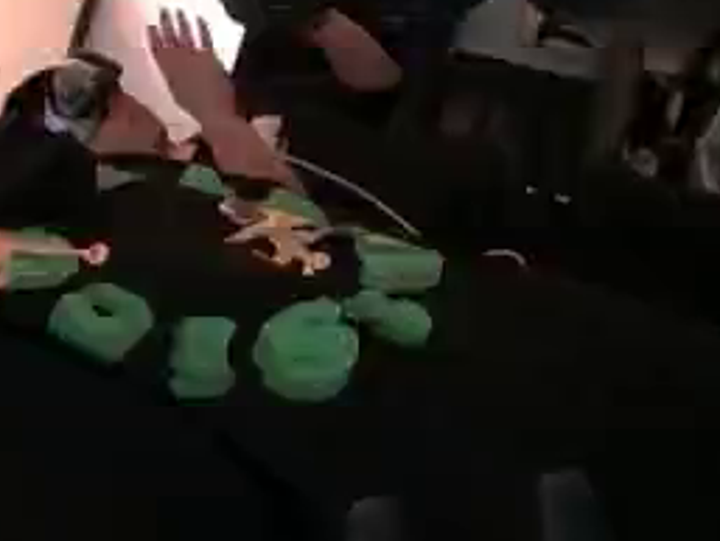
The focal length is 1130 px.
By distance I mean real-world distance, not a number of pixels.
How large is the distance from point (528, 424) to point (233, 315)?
0.15m

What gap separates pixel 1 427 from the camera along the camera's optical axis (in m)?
0.52

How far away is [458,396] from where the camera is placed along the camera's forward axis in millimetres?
539

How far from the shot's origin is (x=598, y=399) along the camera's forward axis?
1.838 feet

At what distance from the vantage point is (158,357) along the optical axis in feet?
1.78

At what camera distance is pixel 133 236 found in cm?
62.1

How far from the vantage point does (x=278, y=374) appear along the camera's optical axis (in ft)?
1.76

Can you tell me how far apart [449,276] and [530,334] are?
5.6 cm

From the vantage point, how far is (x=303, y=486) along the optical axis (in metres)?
0.51

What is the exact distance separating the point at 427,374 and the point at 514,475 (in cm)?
6.3

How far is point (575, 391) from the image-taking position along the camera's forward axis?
55.9 cm

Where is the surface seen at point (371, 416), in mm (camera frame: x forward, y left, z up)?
(526, -4, -65)

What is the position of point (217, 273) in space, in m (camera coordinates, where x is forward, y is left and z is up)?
(0.592, 0.075, -0.001)

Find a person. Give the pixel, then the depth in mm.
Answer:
[236, 393], 530 mm
